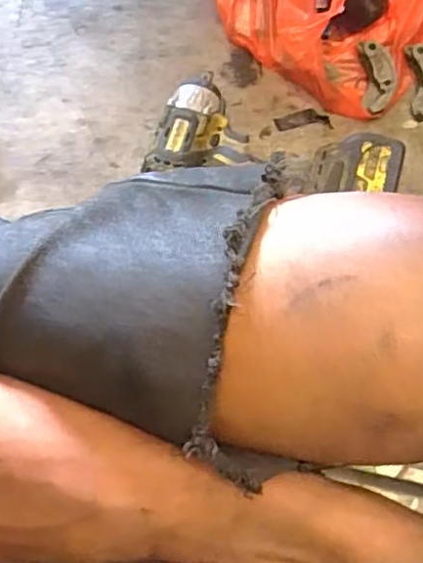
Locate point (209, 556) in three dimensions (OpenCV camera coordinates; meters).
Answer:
(-0.001, 0.119, 0.291)

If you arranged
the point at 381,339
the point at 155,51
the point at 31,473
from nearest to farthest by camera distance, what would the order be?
the point at 381,339, the point at 31,473, the point at 155,51

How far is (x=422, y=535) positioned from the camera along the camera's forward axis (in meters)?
0.277

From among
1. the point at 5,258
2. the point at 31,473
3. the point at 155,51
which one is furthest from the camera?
the point at 155,51

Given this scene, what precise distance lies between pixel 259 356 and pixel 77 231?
10.7 centimetres

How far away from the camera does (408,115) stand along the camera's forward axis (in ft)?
2.453

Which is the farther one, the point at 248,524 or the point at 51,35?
the point at 51,35

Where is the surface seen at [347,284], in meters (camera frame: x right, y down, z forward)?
(0.052, 0.001, 0.248)

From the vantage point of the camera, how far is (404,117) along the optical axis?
0.748 metres

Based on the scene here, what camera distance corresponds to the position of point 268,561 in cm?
29.0

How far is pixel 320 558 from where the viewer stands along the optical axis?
283 mm

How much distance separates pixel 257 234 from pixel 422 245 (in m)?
0.064

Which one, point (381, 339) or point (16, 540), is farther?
point (16, 540)

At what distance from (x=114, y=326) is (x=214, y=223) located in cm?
6.2

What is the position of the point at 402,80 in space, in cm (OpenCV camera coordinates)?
(22.7, -23.8, 75.6)

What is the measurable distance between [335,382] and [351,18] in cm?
63.3

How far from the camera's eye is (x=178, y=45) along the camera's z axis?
775 mm

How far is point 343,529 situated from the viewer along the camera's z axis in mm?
278

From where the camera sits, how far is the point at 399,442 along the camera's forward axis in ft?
0.854

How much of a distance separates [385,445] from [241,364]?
0.065 metres

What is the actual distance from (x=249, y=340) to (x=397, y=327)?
0.183 feet

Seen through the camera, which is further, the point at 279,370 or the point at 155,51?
the point at 155,51

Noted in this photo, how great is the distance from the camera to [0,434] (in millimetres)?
281
